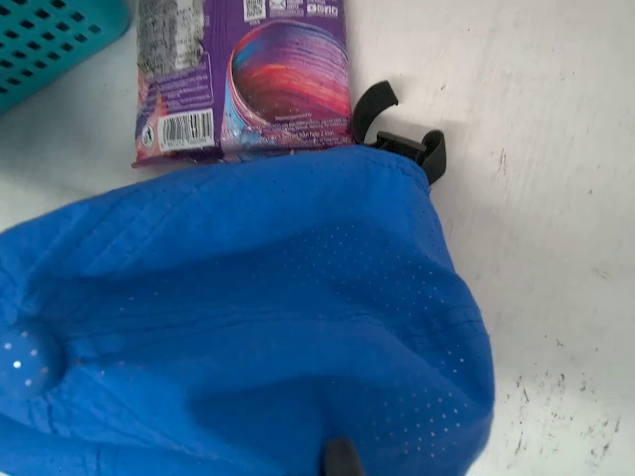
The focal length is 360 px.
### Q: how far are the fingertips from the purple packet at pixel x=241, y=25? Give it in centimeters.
Around 19.1 cm.

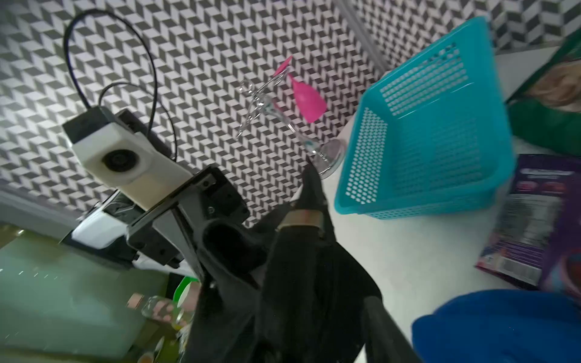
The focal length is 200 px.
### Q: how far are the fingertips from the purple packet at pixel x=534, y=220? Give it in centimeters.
Around 31.2 cm.

